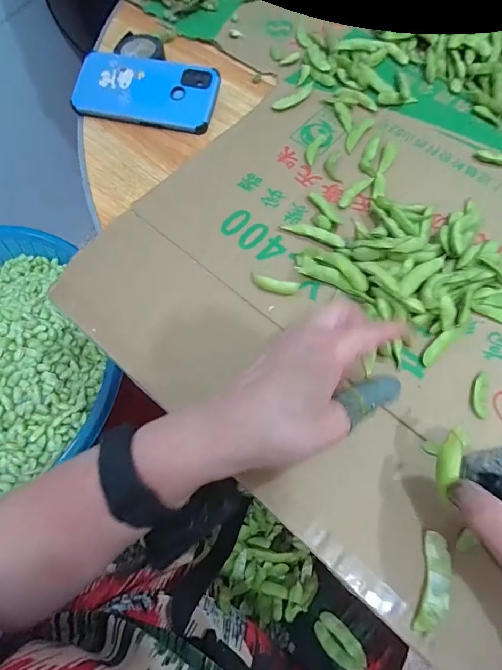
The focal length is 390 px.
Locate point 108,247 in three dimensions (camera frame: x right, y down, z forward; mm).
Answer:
(-131, -80, 355)

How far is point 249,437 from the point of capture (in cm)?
21.3

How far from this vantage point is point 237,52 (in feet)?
1.58

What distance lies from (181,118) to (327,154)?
16.6 cm

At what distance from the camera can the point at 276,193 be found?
389 millimetres

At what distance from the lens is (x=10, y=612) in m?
0.22

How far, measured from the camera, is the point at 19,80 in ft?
2.94

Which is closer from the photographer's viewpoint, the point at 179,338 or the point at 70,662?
the point at 70,662

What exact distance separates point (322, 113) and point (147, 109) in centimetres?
19.5

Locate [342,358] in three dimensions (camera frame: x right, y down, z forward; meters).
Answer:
(0.054, 0.014, 0.229)

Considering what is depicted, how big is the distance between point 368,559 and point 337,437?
108mm

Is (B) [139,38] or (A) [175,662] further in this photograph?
(B) [139,38]

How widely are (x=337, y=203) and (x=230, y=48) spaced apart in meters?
0.28

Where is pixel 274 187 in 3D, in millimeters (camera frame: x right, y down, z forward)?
(24, -150, 392)

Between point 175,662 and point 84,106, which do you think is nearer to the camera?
point 175,662

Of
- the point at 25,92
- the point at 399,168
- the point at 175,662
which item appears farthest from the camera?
the point at 25,92

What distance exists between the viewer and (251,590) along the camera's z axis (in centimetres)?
45.3

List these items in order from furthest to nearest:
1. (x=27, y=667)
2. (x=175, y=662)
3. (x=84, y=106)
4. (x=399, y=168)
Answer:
1. (x=84, y=106)
2. (x=399, y=168)
3. (x=175, y=662)
4. (x=27, y=667)

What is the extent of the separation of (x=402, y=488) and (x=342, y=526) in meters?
0.05

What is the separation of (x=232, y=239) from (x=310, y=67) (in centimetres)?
24.0

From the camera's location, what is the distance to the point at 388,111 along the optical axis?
0.42 metres

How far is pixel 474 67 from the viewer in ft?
1.38

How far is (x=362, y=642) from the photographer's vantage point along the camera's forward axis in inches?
15.84
